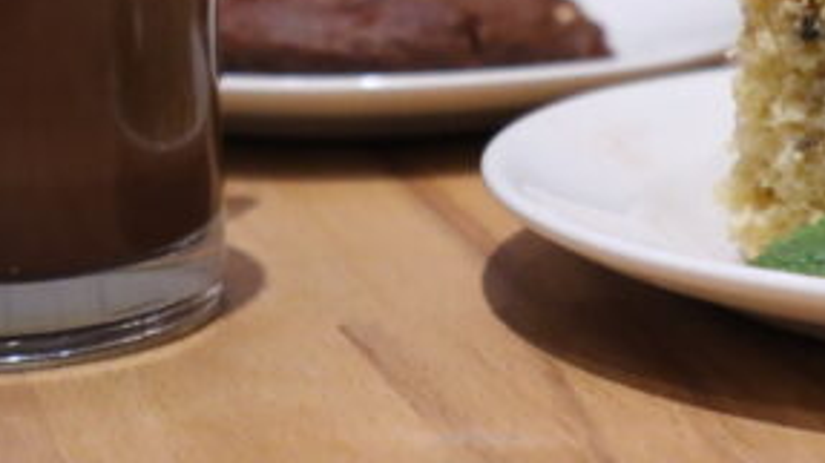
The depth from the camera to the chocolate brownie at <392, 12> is 61.4 cm.
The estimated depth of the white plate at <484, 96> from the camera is 57.3 cm.
